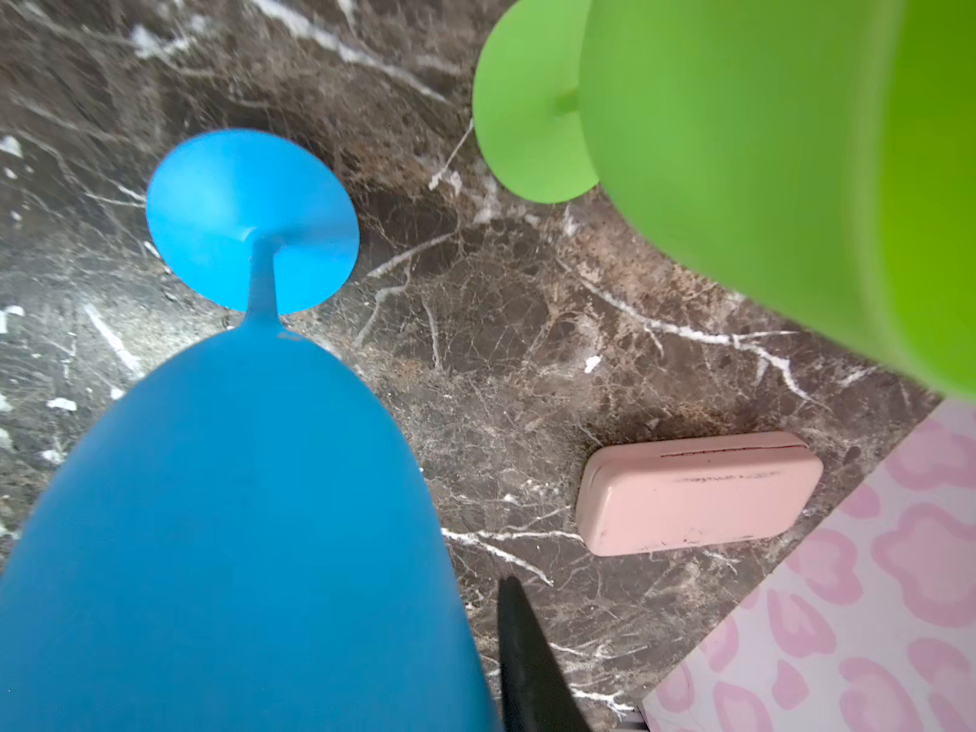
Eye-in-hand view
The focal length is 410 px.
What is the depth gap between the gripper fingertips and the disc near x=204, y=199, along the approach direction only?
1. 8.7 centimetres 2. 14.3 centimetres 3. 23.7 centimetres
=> 1.
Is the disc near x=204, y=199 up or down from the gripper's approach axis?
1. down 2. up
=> 2.
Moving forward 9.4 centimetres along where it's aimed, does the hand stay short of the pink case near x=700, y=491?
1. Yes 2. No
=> 1.
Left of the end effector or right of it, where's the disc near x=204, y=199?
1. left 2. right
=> 1.
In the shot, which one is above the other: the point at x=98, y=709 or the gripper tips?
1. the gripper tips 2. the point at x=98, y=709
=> 1.
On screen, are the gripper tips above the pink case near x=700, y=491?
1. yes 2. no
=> 2.
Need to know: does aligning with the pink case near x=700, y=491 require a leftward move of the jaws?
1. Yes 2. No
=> 2.
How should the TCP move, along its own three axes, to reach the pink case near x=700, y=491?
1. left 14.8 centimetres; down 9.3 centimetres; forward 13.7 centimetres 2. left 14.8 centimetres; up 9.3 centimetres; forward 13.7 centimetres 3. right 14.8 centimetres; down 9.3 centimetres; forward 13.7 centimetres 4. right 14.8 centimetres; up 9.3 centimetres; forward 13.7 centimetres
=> 3.
